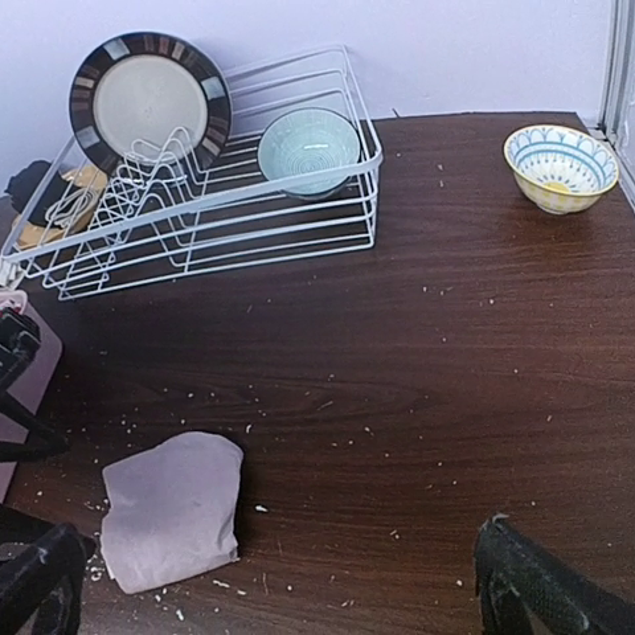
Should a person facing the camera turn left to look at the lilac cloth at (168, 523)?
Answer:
No.
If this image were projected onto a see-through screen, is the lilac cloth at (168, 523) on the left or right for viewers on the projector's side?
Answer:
Left.
